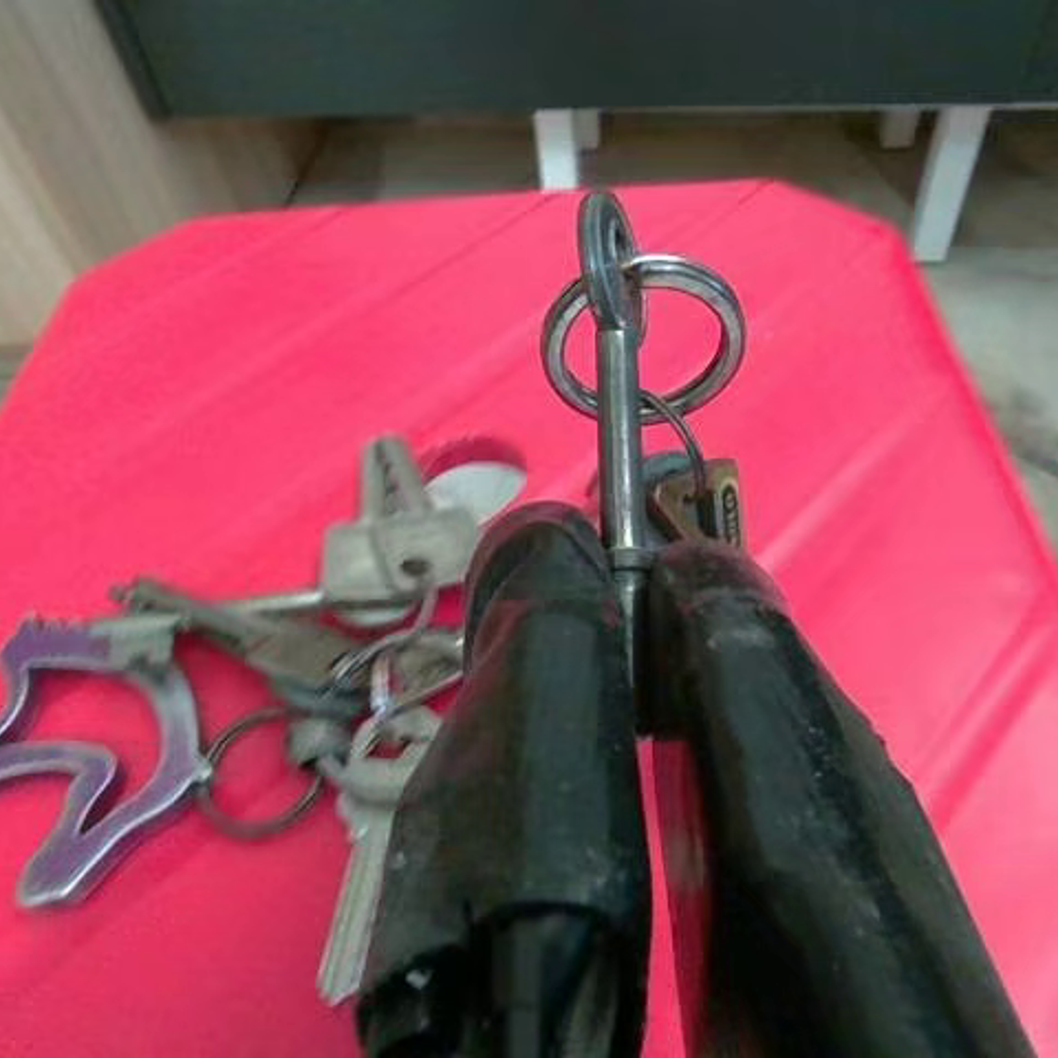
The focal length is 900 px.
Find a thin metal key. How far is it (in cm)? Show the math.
Pixel: (373, 781)
Edge pixels: (317, 986), (399, 714)
Span in the image = √((399 - 317)² + (986 - 714)²) = 284 px
Real span ≈ 4.4 cm
Distance from the camera = focal length × real span / span in the image = 900 × 4.4 / 284 = 13.9 cm
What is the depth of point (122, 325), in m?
0.249
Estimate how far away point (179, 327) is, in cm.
24.6
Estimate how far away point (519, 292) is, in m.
0.246
